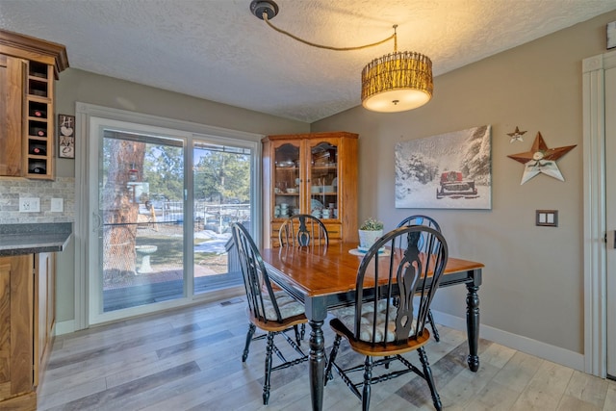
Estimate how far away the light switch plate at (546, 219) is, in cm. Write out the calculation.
Endpoints: (535, 218), (558, 218)
Real size ≈ 16.1 cm
Size in pixels = 558 - 535 = 23 px
Focal length ≈ 280 px
Depth = focal length · real size / size in pixels = 280 · 16.1 / 23 = 196.0 cm
